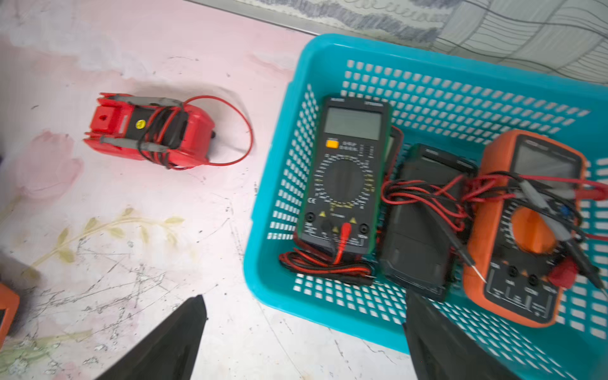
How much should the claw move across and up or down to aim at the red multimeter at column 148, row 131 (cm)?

Left by 19.4 cm; up by 2.7 cm

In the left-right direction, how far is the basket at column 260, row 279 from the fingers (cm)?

Left by 3.8 cm

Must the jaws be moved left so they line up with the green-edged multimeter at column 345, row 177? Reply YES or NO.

NO

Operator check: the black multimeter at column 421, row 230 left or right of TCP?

Right

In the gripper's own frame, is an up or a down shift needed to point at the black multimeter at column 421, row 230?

Down

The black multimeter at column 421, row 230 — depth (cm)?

Around 22.1 cm

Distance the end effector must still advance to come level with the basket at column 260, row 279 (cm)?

Around 7.4 cm

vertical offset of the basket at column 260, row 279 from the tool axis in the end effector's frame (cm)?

Down by 6.7 cm

